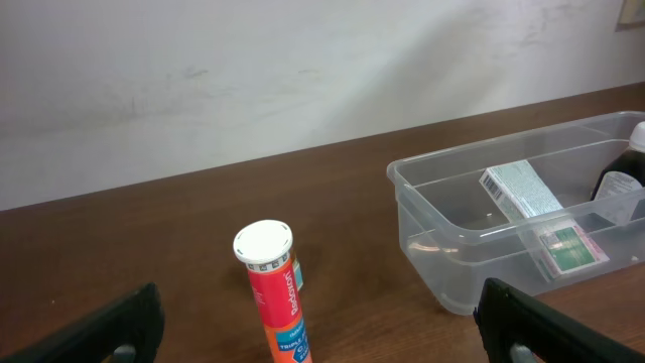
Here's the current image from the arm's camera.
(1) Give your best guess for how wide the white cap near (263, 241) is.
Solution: Probably around 3.3 cm.
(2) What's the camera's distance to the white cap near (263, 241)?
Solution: Estimated at 18.3 cm.
